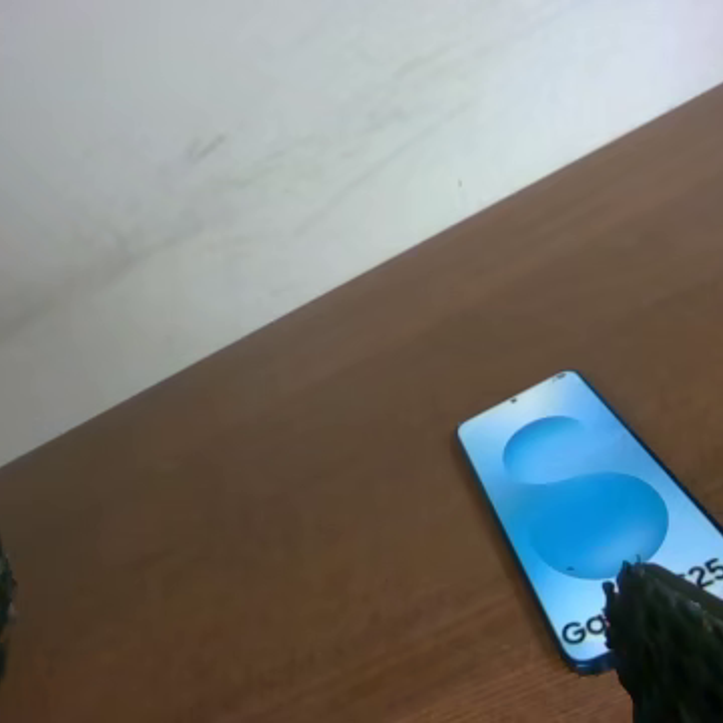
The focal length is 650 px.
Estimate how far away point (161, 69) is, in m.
0.53
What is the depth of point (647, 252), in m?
0.43
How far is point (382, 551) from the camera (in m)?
0.33
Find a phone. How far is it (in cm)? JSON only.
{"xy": [595, 511], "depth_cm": 28.0}
